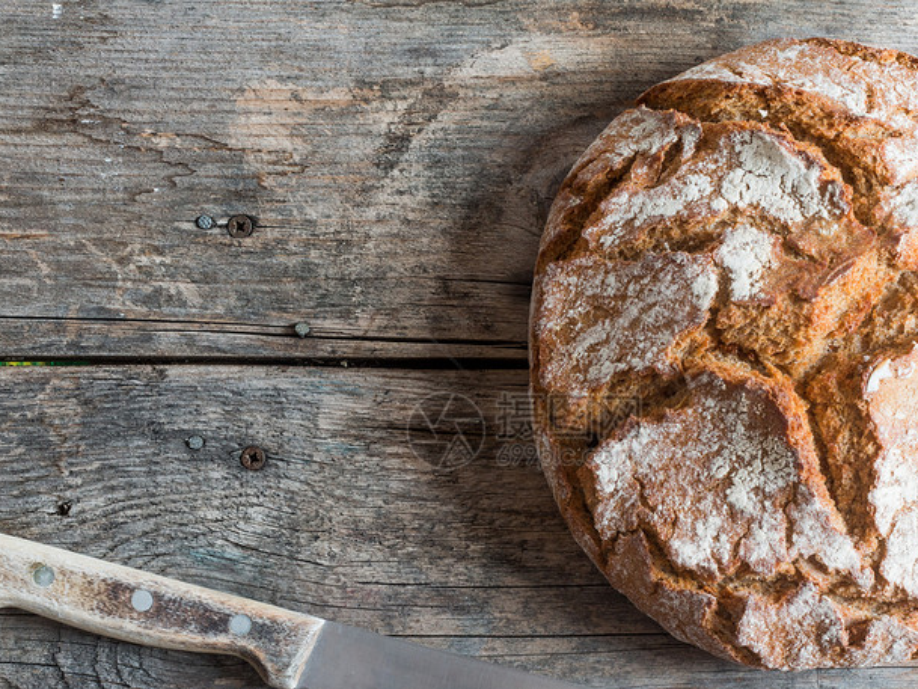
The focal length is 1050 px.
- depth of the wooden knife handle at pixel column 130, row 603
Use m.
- Looks like 0.360 meters.
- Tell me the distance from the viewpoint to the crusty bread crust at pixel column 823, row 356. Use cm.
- The crusty bread crust at pixel column 823, row 356 sits about 32.4 centimeters away.
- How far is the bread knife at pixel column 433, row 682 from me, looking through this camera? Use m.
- It's 0.369 meters away.
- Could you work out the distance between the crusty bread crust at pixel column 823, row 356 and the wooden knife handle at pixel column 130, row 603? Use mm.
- Straight line: 246 millimeters.
